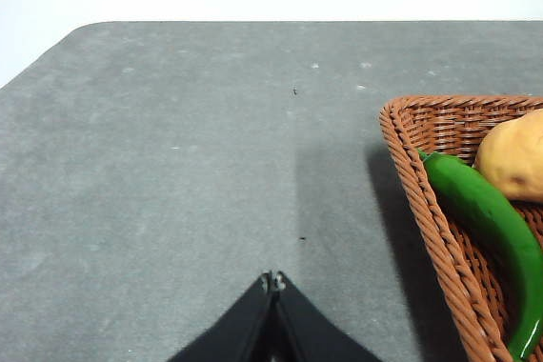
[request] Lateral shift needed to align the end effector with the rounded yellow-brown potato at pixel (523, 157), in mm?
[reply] 163 mm right.
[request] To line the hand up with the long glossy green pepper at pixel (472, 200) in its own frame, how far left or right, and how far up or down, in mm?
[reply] Go 126 mm right and 26 mm down.
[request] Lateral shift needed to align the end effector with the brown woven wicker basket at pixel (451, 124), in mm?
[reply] 136 mm right.
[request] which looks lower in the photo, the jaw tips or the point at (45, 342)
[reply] The point at (45, 342) is lower in the photo.
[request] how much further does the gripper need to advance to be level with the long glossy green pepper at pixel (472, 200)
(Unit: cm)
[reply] About 14.3 cm, forward only.
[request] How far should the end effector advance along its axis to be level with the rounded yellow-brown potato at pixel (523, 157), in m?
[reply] That'd be 0.160 m.
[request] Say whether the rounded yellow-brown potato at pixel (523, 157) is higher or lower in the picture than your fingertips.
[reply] The rounded yellow-brown potato at pixel (523, 157) is higher in the picture.
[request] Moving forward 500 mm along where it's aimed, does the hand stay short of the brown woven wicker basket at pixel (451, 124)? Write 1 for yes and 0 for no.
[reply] 0
